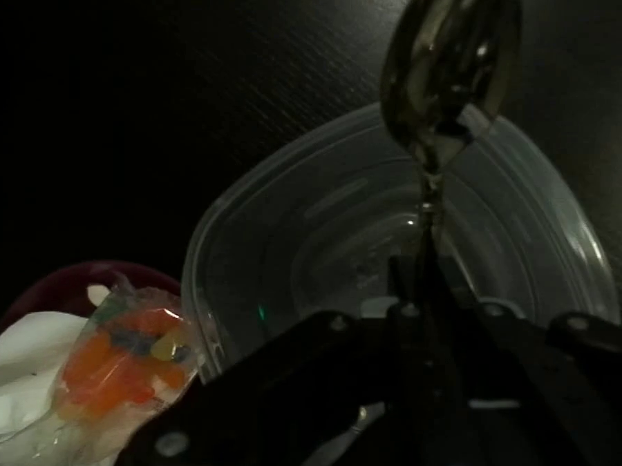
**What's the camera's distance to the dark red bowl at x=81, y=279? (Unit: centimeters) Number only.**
32.7

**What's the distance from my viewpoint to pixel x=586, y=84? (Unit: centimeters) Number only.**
26.7

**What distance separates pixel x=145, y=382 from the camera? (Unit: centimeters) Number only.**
28.6

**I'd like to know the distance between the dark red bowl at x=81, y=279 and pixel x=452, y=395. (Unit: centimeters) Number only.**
29.3

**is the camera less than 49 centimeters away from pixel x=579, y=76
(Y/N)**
Y

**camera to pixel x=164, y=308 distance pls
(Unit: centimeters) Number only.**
29.8

